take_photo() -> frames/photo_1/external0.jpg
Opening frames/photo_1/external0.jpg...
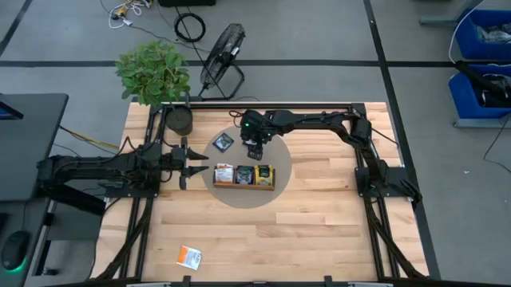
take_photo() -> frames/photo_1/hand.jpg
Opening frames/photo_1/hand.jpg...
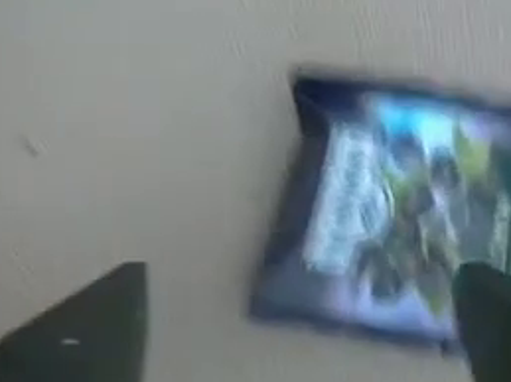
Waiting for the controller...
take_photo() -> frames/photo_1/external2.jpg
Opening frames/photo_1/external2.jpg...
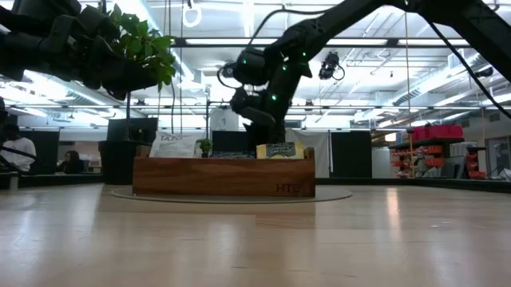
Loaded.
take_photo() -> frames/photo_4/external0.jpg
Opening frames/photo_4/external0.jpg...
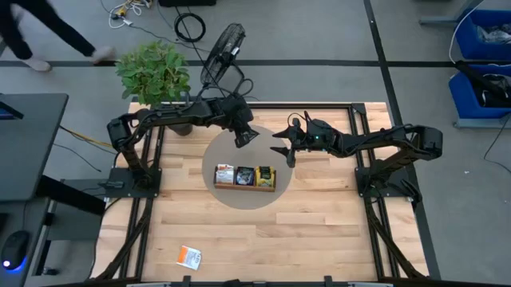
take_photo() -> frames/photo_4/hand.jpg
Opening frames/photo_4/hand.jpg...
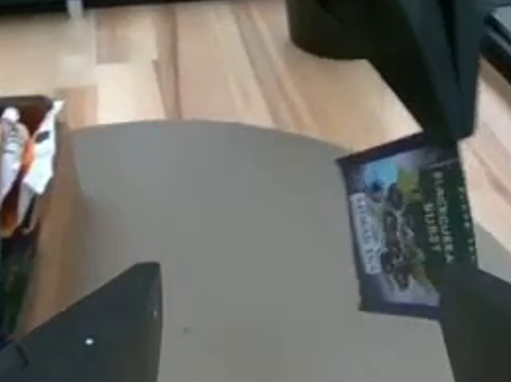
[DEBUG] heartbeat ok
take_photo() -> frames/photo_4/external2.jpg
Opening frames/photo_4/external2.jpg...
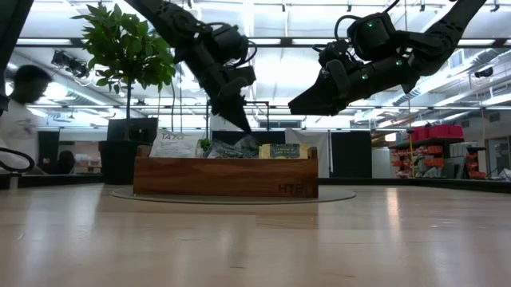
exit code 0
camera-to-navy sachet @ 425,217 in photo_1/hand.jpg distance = 16.0 centimetres
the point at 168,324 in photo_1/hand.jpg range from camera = 16.0 centimetres
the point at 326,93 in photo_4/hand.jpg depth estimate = 45.1 centimetres
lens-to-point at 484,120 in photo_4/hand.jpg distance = 42.7 centimetres
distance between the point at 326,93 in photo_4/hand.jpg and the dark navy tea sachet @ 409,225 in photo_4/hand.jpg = 25.3 centimetres
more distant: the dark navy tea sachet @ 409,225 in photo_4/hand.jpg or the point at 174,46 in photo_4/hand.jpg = the point at 174,46 in photo_4/hand.jpg
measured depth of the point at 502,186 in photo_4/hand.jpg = 37.6 centimetres
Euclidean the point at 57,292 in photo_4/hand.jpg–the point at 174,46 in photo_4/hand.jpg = 27.8 centimetres
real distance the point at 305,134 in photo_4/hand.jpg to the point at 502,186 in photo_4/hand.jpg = 12.3 centimetres
